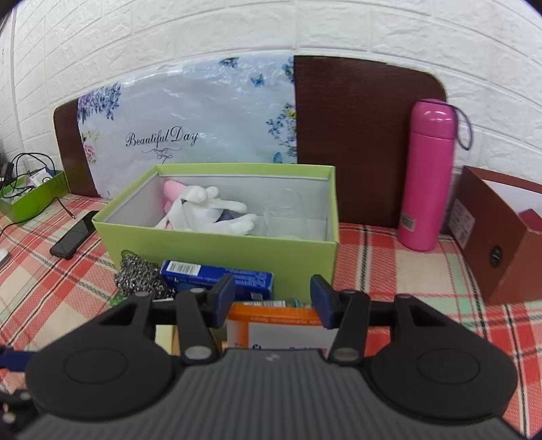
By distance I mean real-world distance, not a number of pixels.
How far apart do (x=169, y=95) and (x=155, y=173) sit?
13.0 cm

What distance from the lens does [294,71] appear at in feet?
0.962

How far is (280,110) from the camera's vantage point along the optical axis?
1.068 ft

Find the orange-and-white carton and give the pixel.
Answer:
[281, 325]

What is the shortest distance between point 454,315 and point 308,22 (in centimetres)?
41.1

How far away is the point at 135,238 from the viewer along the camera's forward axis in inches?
9.55

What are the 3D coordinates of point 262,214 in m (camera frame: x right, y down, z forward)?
(-0.015, -0.007, 0.375)

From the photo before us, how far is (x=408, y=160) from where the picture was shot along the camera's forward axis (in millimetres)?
289

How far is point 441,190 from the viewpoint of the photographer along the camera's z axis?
10.25 inches

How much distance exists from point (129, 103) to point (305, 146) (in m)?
0.324

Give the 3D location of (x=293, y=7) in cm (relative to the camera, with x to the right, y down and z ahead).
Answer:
(3.0, -29.5, 25.9)

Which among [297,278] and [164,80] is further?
[164,80]

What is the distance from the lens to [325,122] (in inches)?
12.56

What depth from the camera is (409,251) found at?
1.000 feet

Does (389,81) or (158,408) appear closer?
(158,408)

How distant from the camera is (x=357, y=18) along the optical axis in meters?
0.246

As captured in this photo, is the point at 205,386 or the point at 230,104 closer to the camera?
the point at 205,386

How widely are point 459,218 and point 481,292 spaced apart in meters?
0.126
